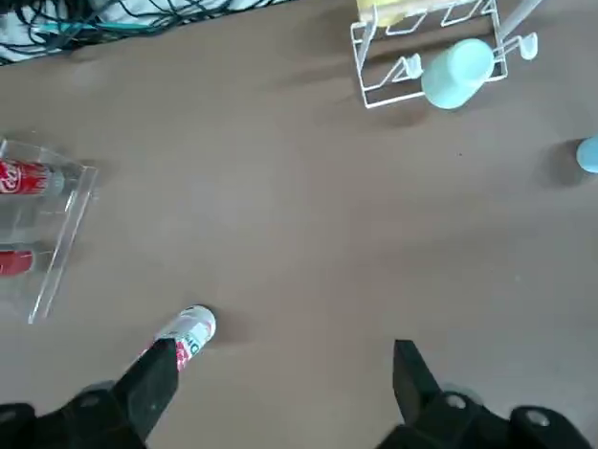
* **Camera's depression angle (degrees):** 84
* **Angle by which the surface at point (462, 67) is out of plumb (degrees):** 87
